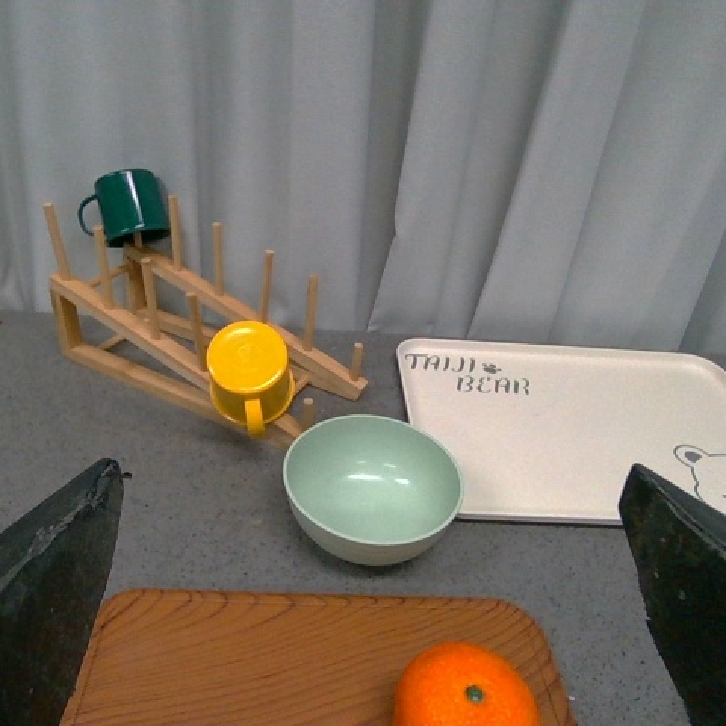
How far is the orange at pixel (465, 688) in front of your fingers, counting only the gripper's forward direction (millimeters)?
103 millimeters
Could you work out how far sideways the hand must move to line up with the orange at pixel (465, 688) (millimeters)?
Right by 68 millimeters
Teleop check: in the wrist view, should I jog up or down to line up with the orange at pixel (465, 688), and how far (millimeters)?
Down by 222 millimeters
